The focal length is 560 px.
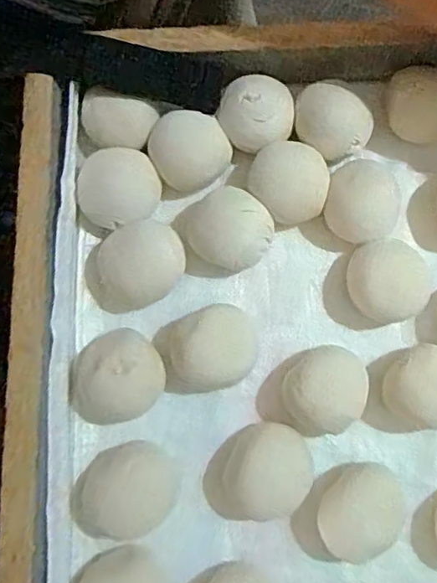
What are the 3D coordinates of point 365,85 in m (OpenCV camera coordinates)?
(0.111, -0.156, 0.399)

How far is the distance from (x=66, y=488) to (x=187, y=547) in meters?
0.08

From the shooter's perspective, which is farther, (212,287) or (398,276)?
(212,287)

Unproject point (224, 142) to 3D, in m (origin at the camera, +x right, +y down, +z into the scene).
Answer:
(0.005, -0.103, 0.380)

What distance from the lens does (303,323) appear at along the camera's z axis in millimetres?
398

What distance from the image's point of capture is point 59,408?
37.2 centimetres

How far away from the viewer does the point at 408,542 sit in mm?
386

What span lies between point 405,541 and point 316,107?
0.30 m

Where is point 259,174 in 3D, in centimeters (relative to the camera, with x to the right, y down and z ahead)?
(2.9, -8.1, 37.6)

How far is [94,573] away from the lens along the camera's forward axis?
38.0 centimetres

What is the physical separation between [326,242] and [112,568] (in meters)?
0.24

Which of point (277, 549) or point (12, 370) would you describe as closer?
point (12, 370)

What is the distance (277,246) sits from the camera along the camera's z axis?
40.4cm

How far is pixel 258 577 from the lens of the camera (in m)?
0.39

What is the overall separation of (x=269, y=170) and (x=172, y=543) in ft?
0.81

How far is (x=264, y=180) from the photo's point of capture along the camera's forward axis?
37.6 cm

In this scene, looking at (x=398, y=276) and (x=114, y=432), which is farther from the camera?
(x=114, y=432)

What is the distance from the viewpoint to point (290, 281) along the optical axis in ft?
1.32

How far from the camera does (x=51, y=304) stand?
14.27 inches

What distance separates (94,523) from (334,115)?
0.987 ft

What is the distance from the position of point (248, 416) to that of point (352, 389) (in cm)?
7.9
